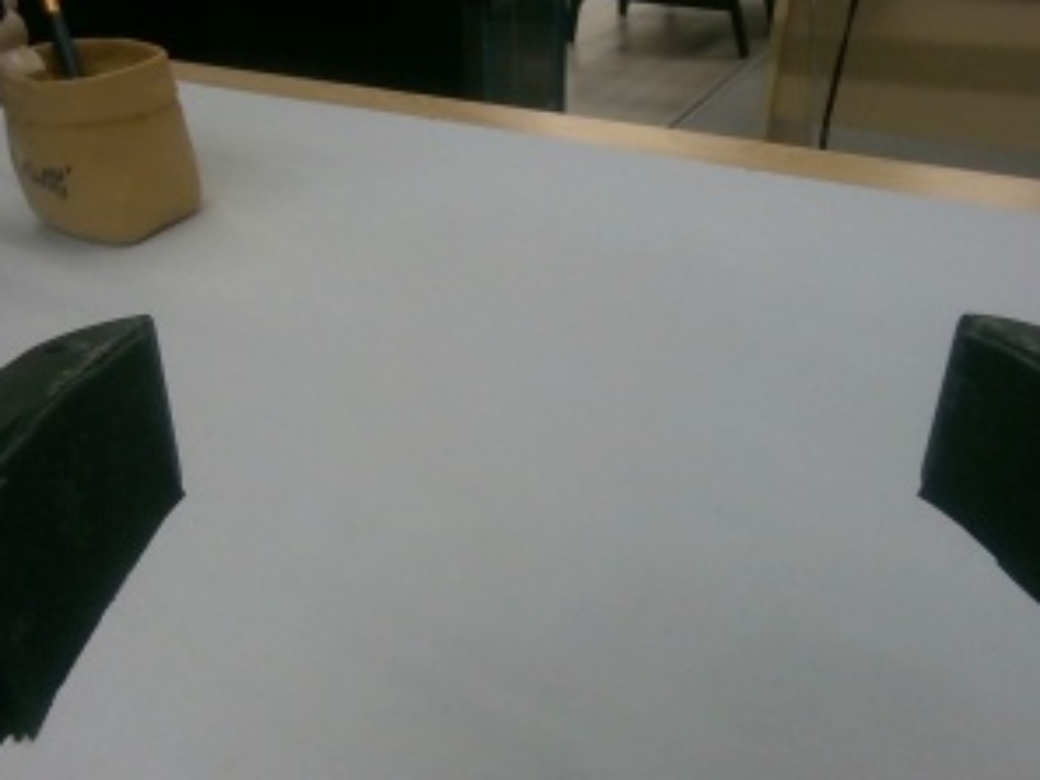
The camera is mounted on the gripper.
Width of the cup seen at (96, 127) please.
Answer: About 7.6 centimeters
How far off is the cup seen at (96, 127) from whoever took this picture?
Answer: About 32.5 centimeters
